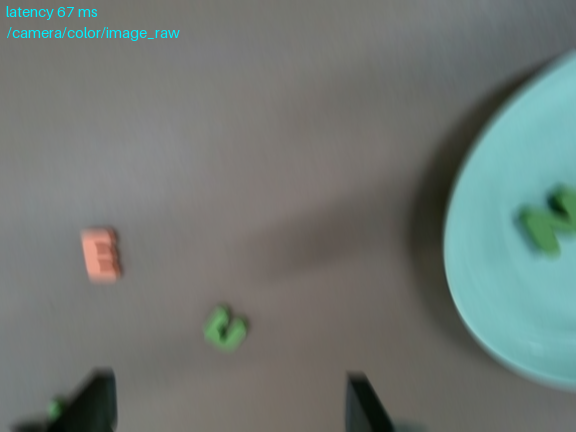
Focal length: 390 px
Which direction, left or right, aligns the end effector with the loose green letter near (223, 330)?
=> left
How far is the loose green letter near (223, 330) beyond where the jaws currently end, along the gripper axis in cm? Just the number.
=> 11
